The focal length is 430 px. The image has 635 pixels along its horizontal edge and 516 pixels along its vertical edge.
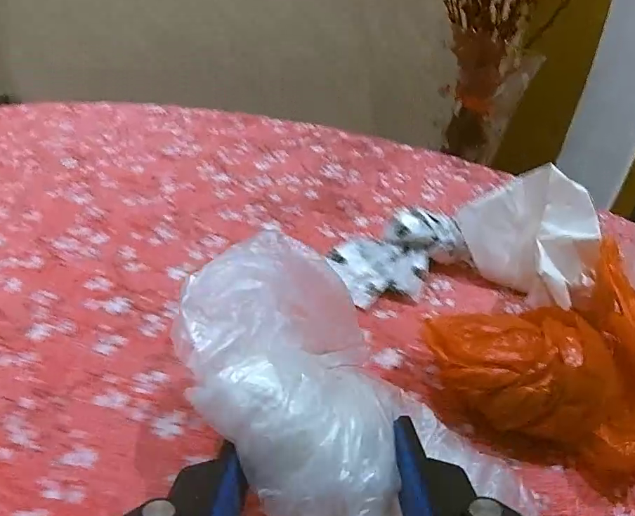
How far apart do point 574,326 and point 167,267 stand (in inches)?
8.00

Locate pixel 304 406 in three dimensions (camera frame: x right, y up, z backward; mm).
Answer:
(-3, -33, -92)

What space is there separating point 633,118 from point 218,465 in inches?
40.83

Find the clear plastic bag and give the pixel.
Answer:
(298, 401)

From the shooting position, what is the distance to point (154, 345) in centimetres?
17.8

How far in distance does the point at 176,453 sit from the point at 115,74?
93.8 cm

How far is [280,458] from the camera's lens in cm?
8.9

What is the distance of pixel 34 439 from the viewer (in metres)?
0.129

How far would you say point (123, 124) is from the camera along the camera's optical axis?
386mm

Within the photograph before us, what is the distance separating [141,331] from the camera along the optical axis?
7.21 inches

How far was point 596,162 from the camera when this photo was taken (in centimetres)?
81.4

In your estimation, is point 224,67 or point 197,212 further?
point 224,67

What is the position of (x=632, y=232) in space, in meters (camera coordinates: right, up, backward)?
(0.354, 0.044, -0.394)

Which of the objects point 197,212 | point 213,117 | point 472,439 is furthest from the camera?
point 213,117

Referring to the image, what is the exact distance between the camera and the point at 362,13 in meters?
0.732

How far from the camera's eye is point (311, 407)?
0.093m

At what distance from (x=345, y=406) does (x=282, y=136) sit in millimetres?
335

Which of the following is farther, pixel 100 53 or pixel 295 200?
pixel 100 53
